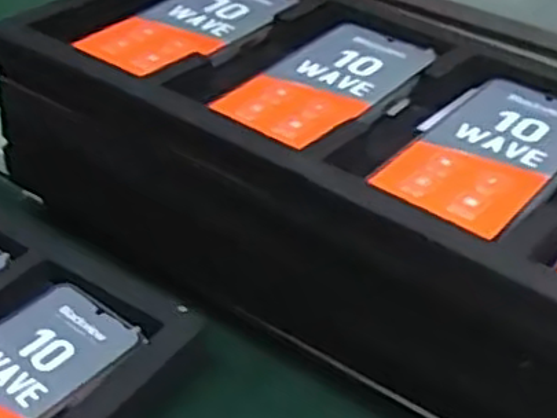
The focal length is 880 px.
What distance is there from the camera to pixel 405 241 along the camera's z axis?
17.27 inches

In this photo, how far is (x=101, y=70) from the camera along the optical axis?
535 mm

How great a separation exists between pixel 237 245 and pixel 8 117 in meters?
0.193

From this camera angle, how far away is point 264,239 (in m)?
0.511

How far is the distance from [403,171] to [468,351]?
0.104 meters

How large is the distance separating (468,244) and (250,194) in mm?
124

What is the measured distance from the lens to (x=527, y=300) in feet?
1.347

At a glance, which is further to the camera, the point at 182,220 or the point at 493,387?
the point at 182,220

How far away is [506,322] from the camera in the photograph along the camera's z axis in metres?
0.428

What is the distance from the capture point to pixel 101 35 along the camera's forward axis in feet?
1.912

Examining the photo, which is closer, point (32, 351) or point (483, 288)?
point (483, 288)

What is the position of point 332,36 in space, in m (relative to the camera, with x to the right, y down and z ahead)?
(0.036, -0.118, 0.619)

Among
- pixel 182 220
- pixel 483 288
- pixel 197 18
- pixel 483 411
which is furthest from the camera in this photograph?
pixel 197 18

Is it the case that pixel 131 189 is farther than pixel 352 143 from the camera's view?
Yes

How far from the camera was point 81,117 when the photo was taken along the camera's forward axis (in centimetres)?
54.8

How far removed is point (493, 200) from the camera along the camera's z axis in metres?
0.477

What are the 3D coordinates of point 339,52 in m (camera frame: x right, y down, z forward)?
(0.040, -0.104, 0.599)

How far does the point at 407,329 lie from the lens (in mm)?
483

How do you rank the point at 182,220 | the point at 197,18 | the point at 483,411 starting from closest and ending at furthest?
the point at 483,411 < the point at 182,220 < the point at 197,18

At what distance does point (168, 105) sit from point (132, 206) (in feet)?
0.315

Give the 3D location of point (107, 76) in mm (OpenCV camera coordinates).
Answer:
(-103, -80, 530)

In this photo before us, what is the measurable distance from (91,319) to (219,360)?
8.9cm
